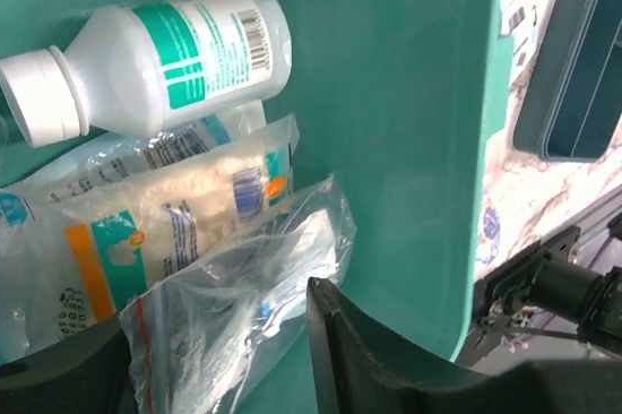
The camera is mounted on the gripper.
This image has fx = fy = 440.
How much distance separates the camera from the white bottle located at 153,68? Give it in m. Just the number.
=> 0.142
